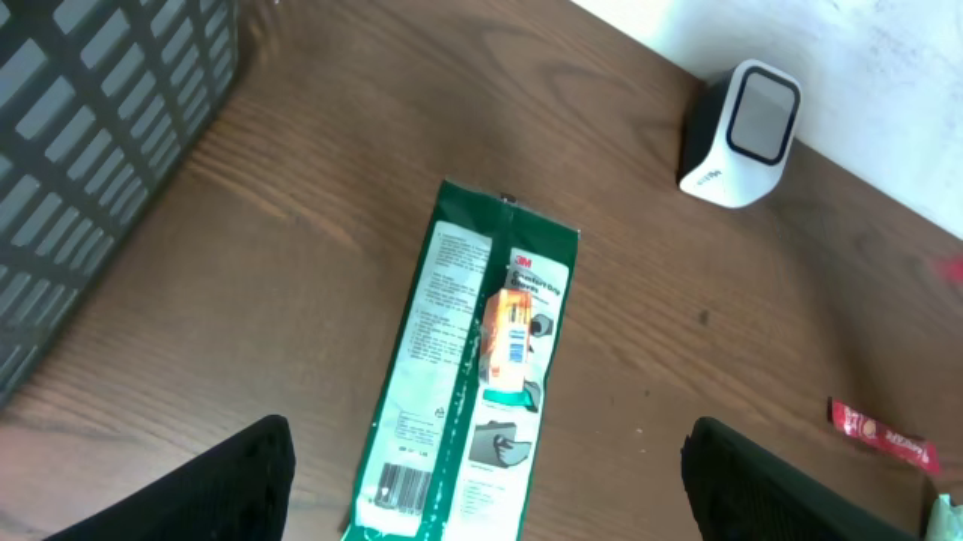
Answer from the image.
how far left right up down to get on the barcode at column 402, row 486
Left by 2.4 in, then down by 8.9 in.
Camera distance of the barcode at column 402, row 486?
14.0 in.
